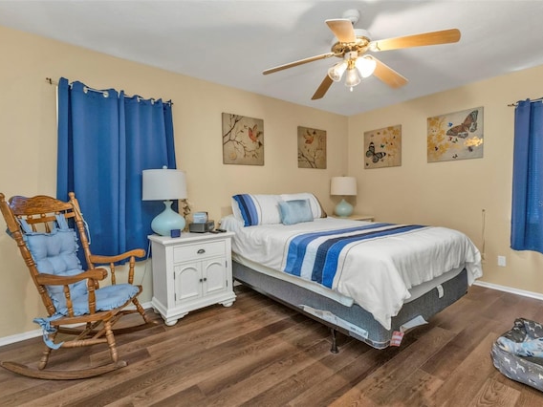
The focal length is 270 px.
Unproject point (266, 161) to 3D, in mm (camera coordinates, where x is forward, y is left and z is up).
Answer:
(3734, 75, 571)

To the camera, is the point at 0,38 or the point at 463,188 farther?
the point at 463,188

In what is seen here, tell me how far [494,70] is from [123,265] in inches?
172

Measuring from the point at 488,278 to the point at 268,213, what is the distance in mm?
2736

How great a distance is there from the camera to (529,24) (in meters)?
2.15

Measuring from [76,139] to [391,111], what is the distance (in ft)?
13.2

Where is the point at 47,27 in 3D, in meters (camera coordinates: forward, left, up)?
(2.09, 1.75, 1.38)

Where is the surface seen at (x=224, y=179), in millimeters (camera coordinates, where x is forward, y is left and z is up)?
(3337, 585, 300)

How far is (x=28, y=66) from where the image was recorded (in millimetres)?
2165

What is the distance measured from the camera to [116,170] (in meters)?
2.45

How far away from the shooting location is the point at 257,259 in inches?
104

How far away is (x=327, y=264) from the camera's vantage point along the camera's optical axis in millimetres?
1957

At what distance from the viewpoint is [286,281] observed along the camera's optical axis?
240 centimetres

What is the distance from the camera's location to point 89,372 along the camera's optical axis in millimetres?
1671

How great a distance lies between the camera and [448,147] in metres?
3.54

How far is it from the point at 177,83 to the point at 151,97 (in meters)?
0.35

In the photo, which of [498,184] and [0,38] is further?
[498,184]

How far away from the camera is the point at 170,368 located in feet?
5.86

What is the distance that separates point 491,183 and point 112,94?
4.18 meters

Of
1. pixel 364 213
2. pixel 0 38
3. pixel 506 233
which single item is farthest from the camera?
pixel 364 213

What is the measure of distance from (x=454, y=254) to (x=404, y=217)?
5.96 ft

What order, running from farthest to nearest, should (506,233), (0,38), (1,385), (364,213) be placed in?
(364,213) → (506,233) → (0,38) → (1,385)

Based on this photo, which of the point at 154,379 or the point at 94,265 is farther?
the point at 94,265
